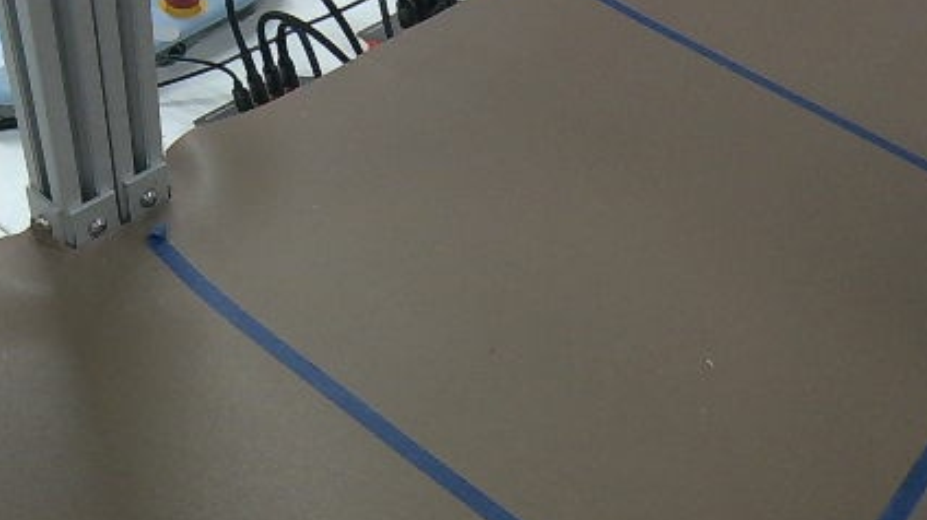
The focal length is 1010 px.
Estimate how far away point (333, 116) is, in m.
0.61
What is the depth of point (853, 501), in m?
0.46
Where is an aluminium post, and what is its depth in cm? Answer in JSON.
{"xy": [88, 36], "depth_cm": 44.5}
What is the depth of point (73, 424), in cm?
44.3
